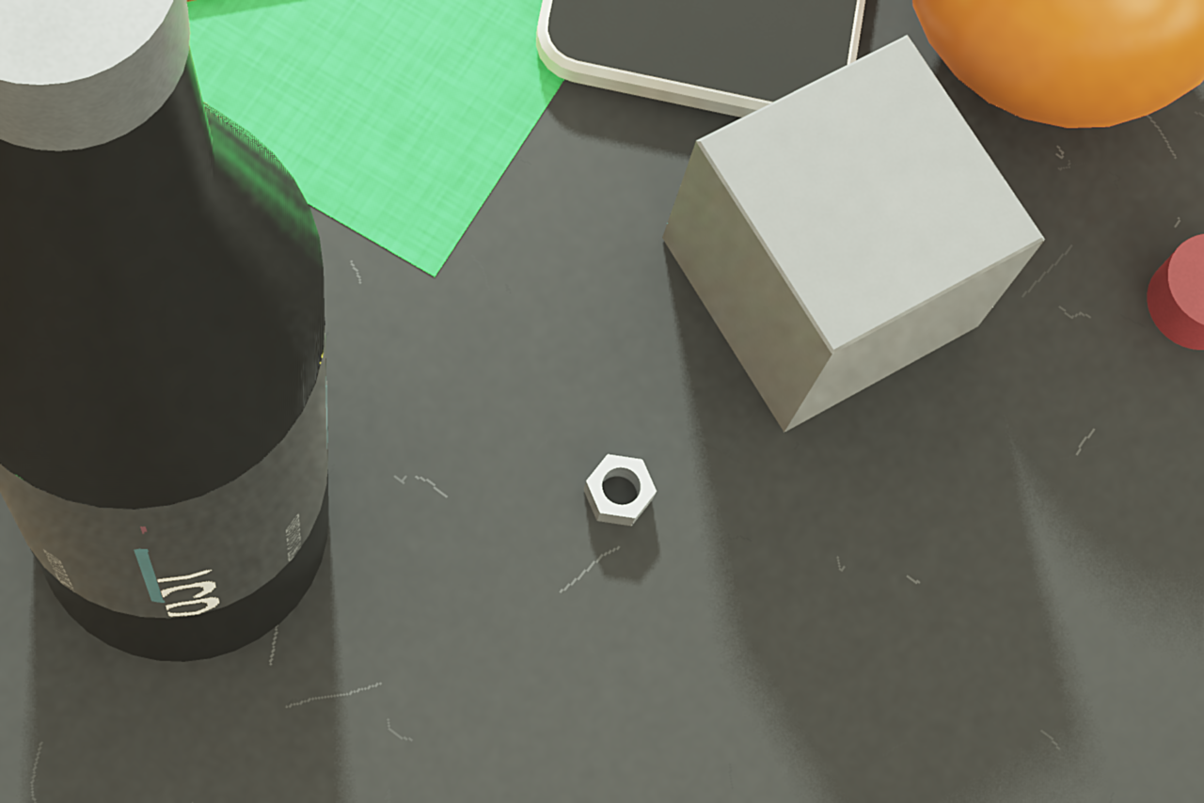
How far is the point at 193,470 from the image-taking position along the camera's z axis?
0.335 metres

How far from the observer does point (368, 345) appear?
481 millimetres

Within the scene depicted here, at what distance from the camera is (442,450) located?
1.558 ft

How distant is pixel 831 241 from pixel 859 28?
86 millimetres

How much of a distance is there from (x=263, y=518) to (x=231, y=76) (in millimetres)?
150

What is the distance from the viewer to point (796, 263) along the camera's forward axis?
0.441 meters

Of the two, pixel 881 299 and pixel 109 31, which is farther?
pixel 881 299

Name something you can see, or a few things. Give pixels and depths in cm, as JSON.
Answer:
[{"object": "block", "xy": [847, 231], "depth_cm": 44.5}]

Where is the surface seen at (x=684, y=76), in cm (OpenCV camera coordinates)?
(1.8, -7.2, 50.0)

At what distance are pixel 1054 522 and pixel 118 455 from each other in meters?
0.234

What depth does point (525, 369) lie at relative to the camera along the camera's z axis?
0.483 meters

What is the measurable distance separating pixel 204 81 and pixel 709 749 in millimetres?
183

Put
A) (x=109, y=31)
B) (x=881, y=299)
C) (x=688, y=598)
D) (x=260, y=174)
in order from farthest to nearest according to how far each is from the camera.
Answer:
(x=688, y=598) → (x=881, y=299) → (x=260, y=174) → (x=109, y=31)

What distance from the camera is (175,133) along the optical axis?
0.272 m

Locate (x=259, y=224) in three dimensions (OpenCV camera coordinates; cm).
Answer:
(-4.8, -2.5, 31.3)

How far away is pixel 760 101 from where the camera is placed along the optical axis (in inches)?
19.69

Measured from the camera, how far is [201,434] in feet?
1.066

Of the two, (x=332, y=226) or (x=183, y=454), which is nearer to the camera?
(x=183, y=454)
